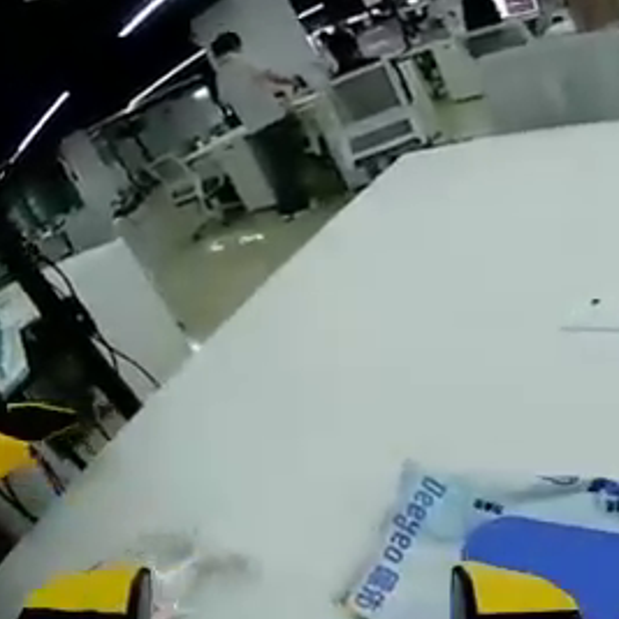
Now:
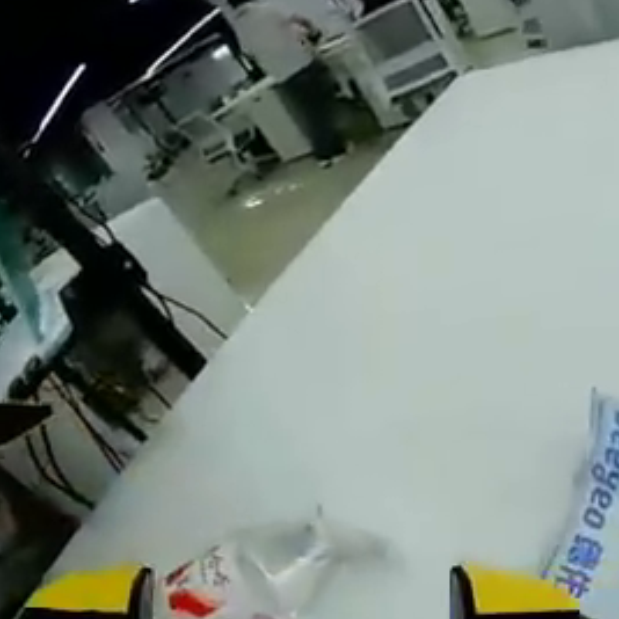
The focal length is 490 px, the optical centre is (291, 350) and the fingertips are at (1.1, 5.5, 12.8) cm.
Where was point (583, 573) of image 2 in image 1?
[380, 594]
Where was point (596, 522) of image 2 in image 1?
[395, 558]
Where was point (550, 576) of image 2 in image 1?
[354, 594]
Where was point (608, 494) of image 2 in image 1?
[408, 538]
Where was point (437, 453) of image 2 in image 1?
[295, 496]
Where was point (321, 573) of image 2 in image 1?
[194, 577]
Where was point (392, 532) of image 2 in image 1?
[254, 550]
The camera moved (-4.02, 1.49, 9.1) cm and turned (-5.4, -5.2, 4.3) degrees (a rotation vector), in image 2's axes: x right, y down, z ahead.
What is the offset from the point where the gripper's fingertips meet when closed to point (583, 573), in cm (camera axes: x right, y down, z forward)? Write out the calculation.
Same point in image 1: (380, 594)
Lens distortion: too large to triangulate
Estimated depth ≈ 16.3 cm
Right of the camera ≈ 12.2 cm
Down from the camera ≈ 9.4 cm
From the fingertips = (right, down, depth) - fingertips = (12.2, 9.4, 16.3) - (1.1, 5.5, 12.8) = (11.1, 3.9, 3.5) cm
Between the fingers? no
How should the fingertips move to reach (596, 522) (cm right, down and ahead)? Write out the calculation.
Same point in image 1: (395, 558)
Lens distortion: too large to triangulate
Estimated depth ≈ 17.3 cm
Right of the camera ≈ 13.3 cm
Down from the camera ≈ 7.5 cm
From the fingertips = (right, down, depth) - fingertips = (13.3, 7.5, 17.3) - (1.1, 5.5, 12.8) = (12.2, 2.0, 4.5) cm
Between the fingers? no
